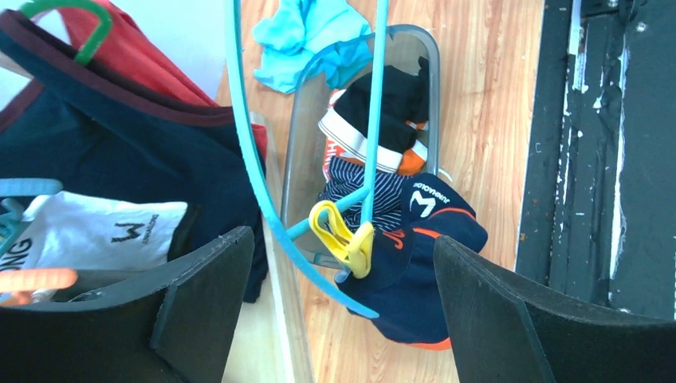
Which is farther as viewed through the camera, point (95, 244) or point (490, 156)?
point (490, 156)

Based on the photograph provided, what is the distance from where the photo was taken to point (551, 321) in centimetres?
6.5

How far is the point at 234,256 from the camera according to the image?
126 millimetres

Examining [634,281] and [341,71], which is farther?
[341,71]

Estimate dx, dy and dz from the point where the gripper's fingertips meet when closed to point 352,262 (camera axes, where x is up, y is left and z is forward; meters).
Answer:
(-0.018, -0.005, 0.037)

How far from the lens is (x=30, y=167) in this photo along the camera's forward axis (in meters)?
0.44

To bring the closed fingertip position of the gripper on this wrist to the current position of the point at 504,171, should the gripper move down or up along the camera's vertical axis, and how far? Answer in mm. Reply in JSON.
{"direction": "up", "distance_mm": 52}

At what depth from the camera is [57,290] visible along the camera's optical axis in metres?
0.24

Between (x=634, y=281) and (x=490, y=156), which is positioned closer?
(x=634, y=281)

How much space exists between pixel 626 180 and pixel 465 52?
29.1 centimetres

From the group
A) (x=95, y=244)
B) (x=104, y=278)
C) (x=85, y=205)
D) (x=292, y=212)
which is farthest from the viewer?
(x=292, y=212)

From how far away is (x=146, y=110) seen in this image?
1.469 ft

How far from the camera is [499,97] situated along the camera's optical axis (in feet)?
1.65

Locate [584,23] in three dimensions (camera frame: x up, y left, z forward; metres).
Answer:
(0.236, -0.332, 0.468)

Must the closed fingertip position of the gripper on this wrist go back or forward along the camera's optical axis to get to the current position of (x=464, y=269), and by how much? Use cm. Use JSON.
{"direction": "back", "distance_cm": 3.9}

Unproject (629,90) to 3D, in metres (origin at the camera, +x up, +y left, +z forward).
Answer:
(0.130, -0.355, 0.422)

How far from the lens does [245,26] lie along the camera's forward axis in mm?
853

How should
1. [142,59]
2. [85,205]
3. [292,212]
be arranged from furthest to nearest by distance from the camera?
[292,212], [142,59], [85,205]

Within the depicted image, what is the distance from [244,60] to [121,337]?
862mm

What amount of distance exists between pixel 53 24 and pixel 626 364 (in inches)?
21.54

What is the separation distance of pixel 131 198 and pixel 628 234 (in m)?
0.69

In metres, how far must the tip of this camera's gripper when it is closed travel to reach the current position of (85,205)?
0.30

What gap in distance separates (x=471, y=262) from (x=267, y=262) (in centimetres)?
55.2

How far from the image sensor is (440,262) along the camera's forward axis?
139 millimetres

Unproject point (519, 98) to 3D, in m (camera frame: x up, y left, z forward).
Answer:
(0.138, -0.251, 0.489)

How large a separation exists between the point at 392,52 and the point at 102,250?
1.599 ft

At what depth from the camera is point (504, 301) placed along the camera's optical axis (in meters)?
0.08
